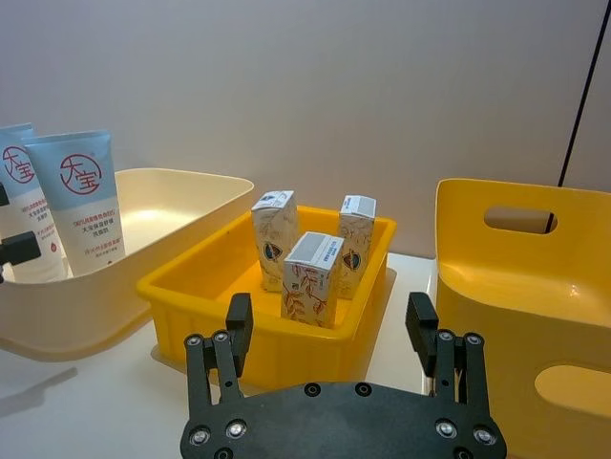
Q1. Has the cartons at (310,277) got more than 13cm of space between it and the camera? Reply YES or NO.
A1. YES.

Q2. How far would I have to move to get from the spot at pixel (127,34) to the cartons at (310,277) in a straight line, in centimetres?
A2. I get 52.0cm.

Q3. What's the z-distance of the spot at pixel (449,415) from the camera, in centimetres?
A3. The spot at pixel (449,415) sits about 10.8cm away.

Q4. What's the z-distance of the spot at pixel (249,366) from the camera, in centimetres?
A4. About 28.4cm.

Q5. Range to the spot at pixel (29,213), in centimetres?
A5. Roughly 38.7cm.

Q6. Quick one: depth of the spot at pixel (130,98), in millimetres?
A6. Around 604mm.

